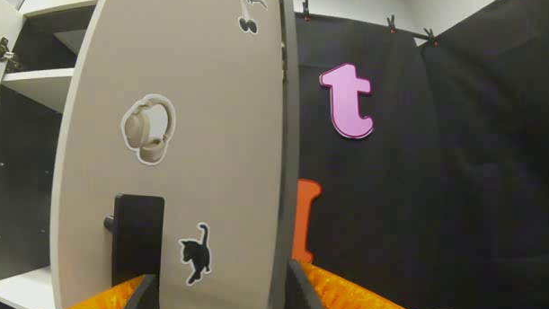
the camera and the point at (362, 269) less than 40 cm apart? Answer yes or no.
No.
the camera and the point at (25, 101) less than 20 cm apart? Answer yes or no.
No.
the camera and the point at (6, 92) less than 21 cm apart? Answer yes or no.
No.
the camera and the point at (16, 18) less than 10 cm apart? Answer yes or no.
No.
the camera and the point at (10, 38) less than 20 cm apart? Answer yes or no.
No.
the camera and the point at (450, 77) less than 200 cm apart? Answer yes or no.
Yes.
